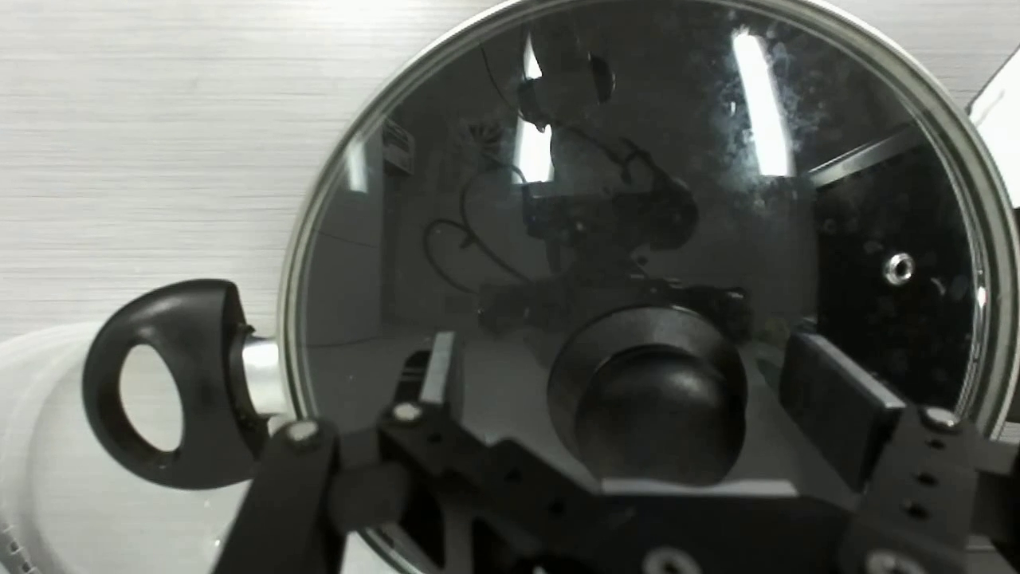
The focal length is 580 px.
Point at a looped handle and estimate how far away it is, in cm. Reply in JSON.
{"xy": [182, 320], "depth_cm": 21.3}
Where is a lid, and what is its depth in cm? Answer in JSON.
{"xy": [703, 156], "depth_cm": 17.6}
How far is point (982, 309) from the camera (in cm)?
17.3
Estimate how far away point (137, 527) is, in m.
0.358
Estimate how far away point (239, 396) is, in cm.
22.5
